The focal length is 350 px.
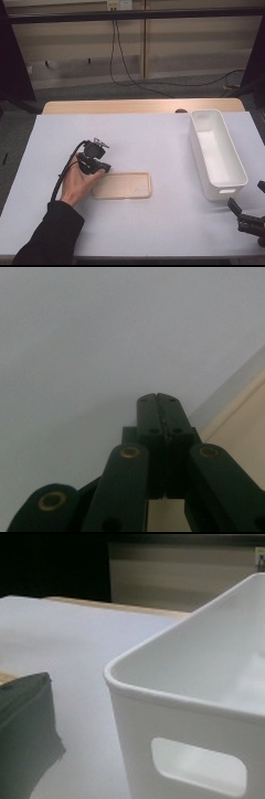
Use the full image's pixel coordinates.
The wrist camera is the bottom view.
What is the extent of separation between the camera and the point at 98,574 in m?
1.546

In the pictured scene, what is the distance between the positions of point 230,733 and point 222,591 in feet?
5.179

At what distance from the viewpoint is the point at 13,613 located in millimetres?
643

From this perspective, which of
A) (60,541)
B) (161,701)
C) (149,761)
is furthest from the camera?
(60,541)

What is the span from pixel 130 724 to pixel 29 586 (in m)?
1.698

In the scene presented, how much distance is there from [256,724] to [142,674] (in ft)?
0.261

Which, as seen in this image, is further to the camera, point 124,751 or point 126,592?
point 126,592

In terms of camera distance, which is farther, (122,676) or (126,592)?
(126,592)

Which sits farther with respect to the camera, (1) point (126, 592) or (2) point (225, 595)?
(1) point (126, 592)

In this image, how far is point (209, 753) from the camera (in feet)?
0.799

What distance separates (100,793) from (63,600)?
623 millimetres

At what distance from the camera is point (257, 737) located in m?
0.118

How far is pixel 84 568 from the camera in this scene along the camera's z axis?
1575mm

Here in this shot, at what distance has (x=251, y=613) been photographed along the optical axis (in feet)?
1.124

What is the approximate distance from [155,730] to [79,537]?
1.512 m

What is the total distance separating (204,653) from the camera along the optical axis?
0.836 feet

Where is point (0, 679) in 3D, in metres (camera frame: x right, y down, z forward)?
(-0.134, 0.013, 0.392)

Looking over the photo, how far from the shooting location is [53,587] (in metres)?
1.719

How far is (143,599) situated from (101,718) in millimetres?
1630

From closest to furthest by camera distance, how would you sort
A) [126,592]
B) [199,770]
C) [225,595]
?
[199,770] < [225,595] < [126,592]

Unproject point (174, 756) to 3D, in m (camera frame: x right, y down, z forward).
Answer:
(0.030, 0.063, 0.246)

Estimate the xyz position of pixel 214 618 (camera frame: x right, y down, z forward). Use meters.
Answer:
(0.062, -0.037, 0.257)

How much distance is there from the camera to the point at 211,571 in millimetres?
1598
